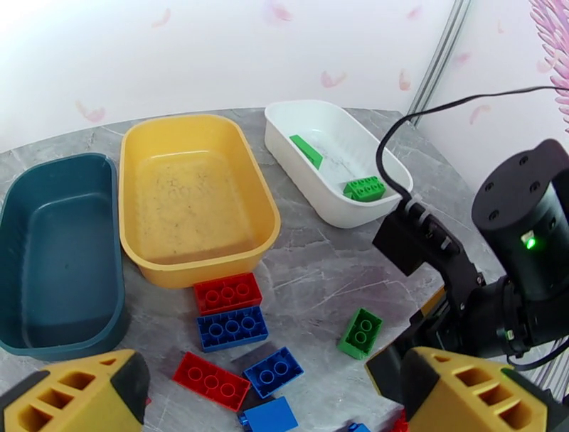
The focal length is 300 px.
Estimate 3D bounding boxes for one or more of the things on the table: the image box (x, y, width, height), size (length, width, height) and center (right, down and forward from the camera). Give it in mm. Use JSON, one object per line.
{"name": "blue toy brick", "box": [197, 306, 71, 46], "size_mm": [65, 37, 23], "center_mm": [-50, 111, 273]}
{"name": "red toy brick", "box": [194, 273, 68, 43], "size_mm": [66, 37, 23], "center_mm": [-57, 83, 295]}
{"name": "yellow plastic bin", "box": [119, 115, 161, 173], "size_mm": [243, 164, 65], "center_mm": [-113, -29, 347]}

